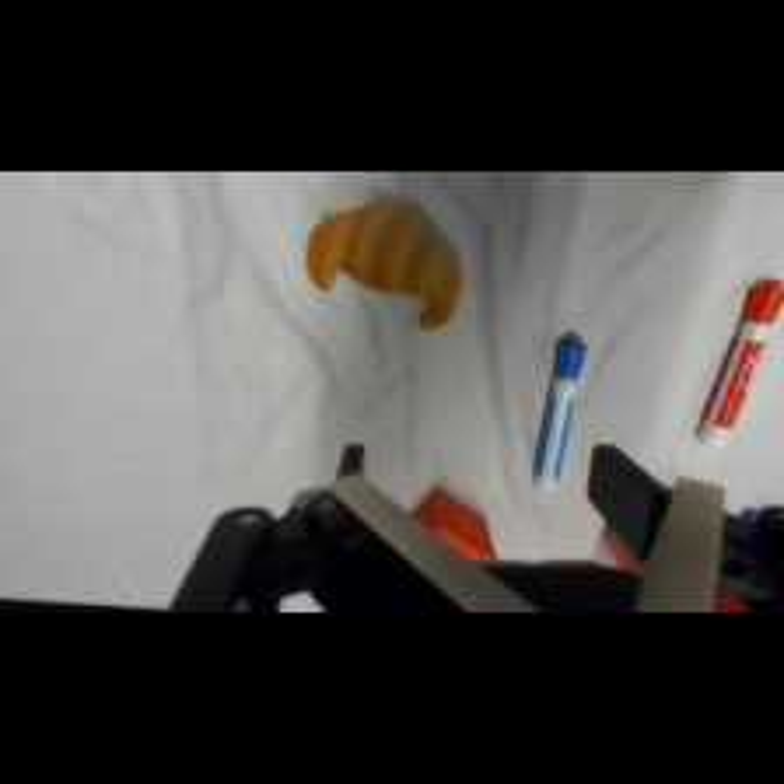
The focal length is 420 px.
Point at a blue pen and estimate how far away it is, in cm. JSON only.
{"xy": [568, 358], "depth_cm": 31.2}
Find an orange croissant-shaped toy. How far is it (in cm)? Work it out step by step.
Location: (386, 246)
Edges: (317, 228), (461, 284)
Size in the image = sqrt((461 - 317)^2 + (284 - 228)^2) = 155 px
True size: about 10.3 cm
Depth = focal length * true size / size in the image = 420 * 10.3 / 155 = 27.9 cm
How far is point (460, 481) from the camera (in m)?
0.361
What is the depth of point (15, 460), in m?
0.362
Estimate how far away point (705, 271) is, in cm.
29.7
